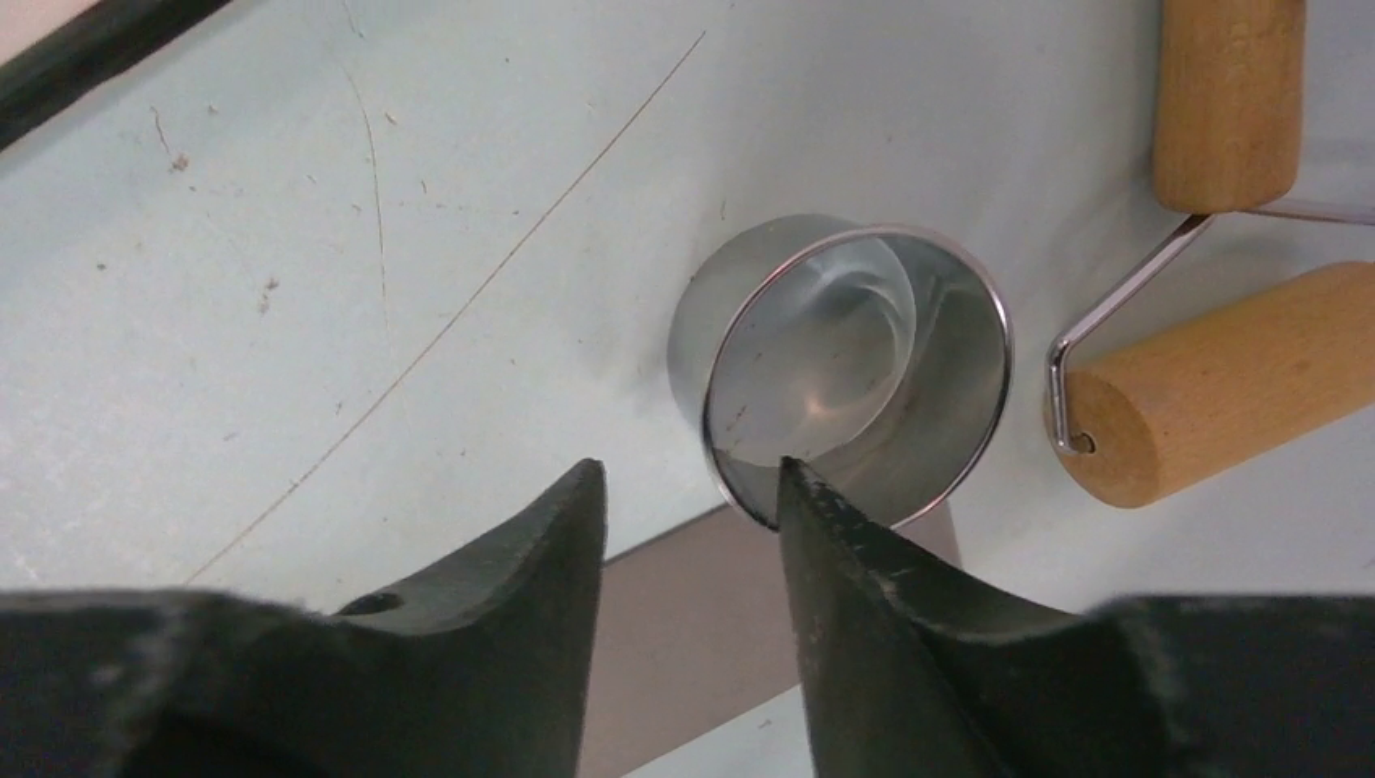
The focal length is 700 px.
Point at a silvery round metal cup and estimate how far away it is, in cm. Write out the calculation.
Location: (842, 331)
Edges: (668, 371), (1010, 371)
Size in the image = 1010 - 668 = 342 px
Real size: about 8.1 cm
Distance from the camera = focal length * real size / size in the image = 700 * 8.1 / 342 = 16.6 cm
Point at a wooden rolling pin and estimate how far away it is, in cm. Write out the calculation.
Location: (1229, 384)
Edges: (1199, 318), (1256, 454)
Size in the image = sqrt((1256 - 1199)^2 + (454 - 318)^2) = 147 px
Real size: about 3.8 cm
Distance from the camera = focal length * real size / size in the image = 700 * 3.8 / 147 = 18.1 cm
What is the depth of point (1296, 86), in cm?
15.7
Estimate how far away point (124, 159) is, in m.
0.122
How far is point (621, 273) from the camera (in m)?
0.155
